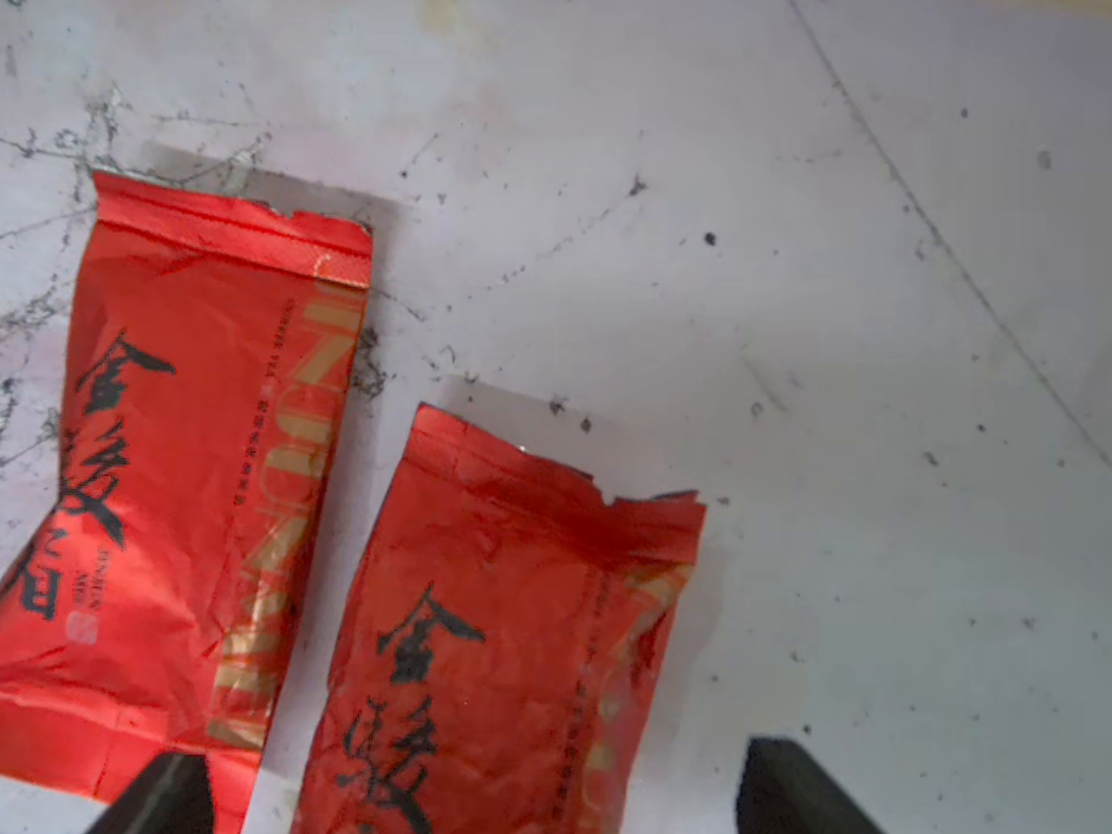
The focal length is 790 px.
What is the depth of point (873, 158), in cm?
15.1
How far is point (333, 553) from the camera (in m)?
0.154
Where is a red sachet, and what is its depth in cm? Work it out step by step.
Location: (128, 655)
Opposite edges: (60, 471), (312, 538)
Apparent size = √((312 - 60)² + (538 - 471)²) = 261 px
True size ≈ 4.4 cm
Depth = focal length · true size / apparent size = 790 · 4.4 / 261 = 13.3 cm
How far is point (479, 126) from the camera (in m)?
0.160
